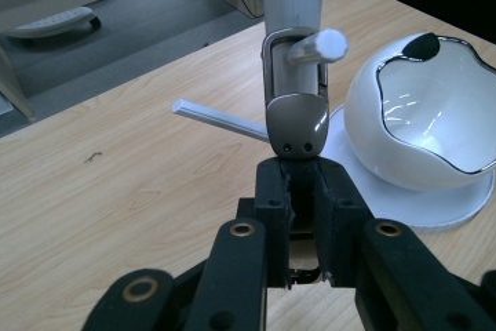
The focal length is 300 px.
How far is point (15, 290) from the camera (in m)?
0.249
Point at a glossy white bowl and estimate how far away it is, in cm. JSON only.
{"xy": [433, 130], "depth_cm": 29.9}
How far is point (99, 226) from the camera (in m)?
0.280
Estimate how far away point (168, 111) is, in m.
0.368
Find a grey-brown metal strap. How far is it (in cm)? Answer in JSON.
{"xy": [292, 115], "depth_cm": 10.8}
